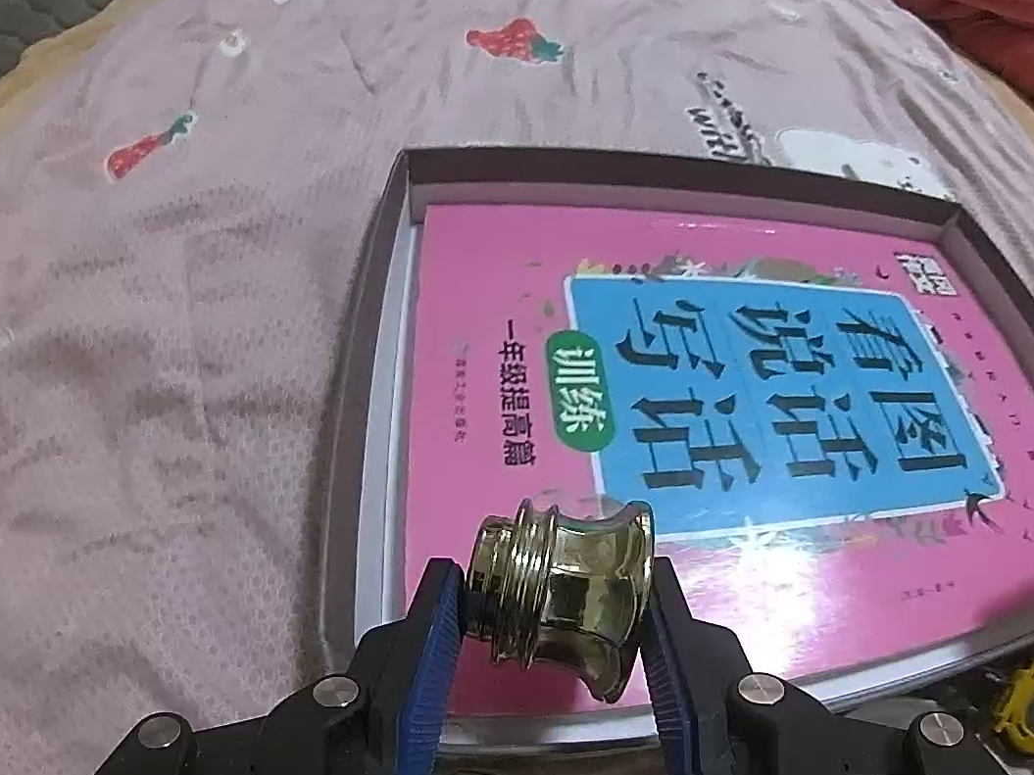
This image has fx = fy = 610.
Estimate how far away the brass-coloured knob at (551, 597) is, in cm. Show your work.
True size ≈ 3.4 cm
Endpoints: (466, 592), (648, 604)
Size in pixels = √((648 - 466)² + (604 - 592)²) = 182 px
Distance = focal length · true size / size in pixels = 610 · 3.4 / 182 = 11.4 cm
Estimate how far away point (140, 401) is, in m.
0.181
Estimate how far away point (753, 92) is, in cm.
38.2
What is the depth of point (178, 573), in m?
0.151
